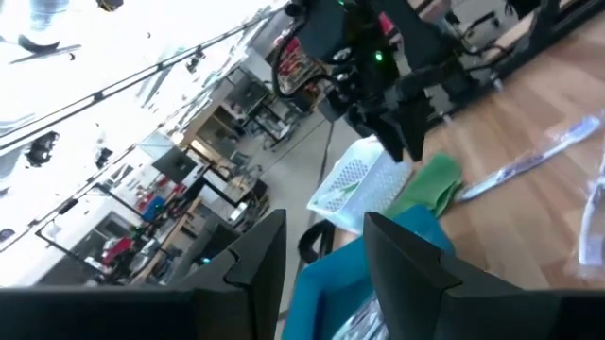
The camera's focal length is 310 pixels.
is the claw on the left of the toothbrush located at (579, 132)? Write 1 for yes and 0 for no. 1
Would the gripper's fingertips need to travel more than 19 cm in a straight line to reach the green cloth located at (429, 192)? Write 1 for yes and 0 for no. 1
